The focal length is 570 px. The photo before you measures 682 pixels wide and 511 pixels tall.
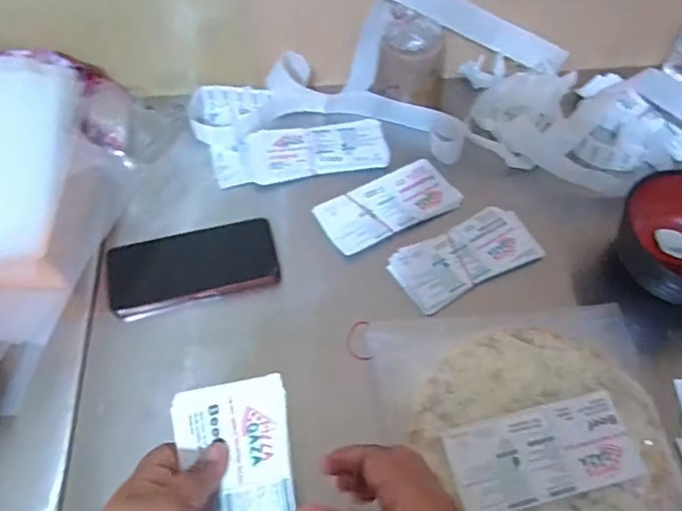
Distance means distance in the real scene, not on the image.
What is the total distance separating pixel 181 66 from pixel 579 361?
567mm

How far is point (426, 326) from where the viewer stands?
20.48 inches

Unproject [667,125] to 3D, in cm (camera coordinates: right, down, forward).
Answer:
(40.4, -16.1, 68.4)

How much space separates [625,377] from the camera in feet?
1.54

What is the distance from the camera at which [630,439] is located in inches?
16.84

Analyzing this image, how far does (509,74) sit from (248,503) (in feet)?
1.93

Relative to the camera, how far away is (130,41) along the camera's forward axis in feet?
2.27

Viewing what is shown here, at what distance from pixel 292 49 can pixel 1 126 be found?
0.33 m

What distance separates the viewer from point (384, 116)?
702 millimetres

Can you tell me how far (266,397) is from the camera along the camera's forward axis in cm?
35.9

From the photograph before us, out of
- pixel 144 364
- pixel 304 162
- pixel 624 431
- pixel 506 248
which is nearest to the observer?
pixel 624 431

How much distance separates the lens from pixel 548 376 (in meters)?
0.46

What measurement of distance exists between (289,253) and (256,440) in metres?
0.27

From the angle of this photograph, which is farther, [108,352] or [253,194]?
[253,194]

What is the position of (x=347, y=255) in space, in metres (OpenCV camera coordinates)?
(0.008, 0.000, 0.590)

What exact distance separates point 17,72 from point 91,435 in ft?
1.25

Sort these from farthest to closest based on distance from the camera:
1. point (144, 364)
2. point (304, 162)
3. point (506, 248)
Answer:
point (304, 162)
point (506, 248)
point (144, 364)

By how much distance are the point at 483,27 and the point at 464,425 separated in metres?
0.46

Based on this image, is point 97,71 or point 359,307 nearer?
point 359,307

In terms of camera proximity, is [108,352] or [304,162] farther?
[304,162]

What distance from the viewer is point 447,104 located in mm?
797

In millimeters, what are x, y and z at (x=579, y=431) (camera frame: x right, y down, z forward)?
(185, 137, 432)

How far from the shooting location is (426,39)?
2.055 feet
